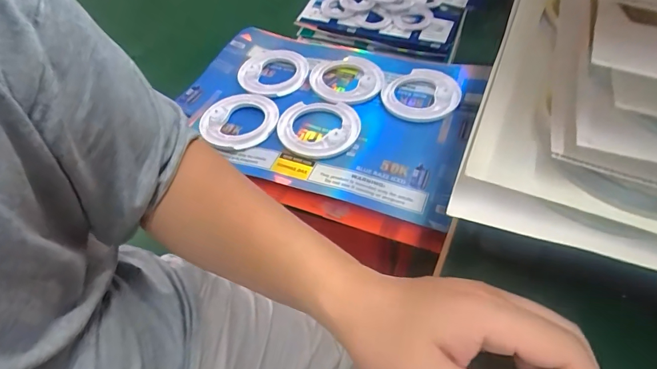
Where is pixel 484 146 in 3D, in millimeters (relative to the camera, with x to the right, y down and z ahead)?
(99, -24, 259)

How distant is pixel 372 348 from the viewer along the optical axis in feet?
0.744

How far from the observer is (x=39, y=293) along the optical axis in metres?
0.254

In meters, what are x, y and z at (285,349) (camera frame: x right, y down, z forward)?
(-0.056, 0.214, 0.526)

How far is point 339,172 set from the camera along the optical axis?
620 mm

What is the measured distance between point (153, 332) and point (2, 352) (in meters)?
0.169

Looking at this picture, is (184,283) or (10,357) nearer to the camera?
(10,357)

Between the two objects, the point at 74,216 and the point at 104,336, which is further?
the point at 104,336

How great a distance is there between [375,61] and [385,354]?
65.7 cm

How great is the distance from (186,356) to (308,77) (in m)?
0.508

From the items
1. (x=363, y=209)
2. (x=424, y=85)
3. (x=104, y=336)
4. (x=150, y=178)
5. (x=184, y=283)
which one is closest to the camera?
(x=150, y=178)

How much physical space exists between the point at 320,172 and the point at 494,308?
0.431 meters

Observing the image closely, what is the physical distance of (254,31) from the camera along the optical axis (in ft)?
2.855

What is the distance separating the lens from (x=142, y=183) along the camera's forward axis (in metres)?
0.307

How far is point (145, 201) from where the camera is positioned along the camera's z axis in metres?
0.314

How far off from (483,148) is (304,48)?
0.632 metres

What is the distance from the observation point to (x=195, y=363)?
0.424 meters

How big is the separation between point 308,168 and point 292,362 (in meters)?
0.276

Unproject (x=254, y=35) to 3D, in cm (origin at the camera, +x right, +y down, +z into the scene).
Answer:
(-15.9, -32.0, 87.3)

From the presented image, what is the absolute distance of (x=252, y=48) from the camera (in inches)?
33.05

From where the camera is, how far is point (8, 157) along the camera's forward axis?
20.4 cm

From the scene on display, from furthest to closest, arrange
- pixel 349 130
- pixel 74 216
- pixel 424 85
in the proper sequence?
pixel 424 85 → pixel 349 130 → pixel 74 216
